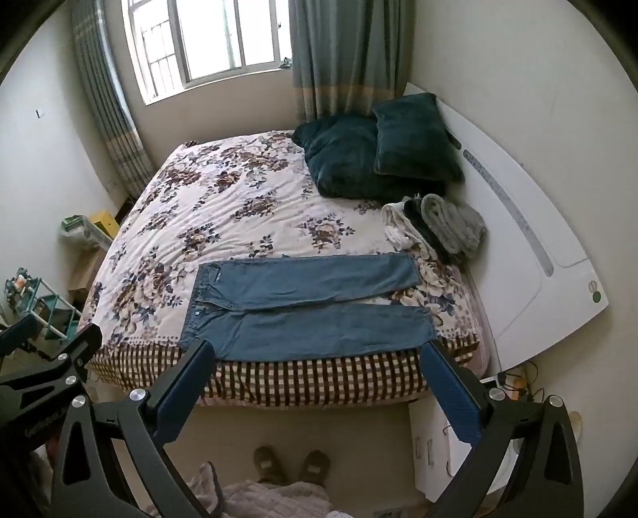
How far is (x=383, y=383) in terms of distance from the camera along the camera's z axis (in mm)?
334

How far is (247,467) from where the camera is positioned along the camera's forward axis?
0.546 meters

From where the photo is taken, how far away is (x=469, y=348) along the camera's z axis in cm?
34.0

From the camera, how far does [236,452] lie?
22.62 inches
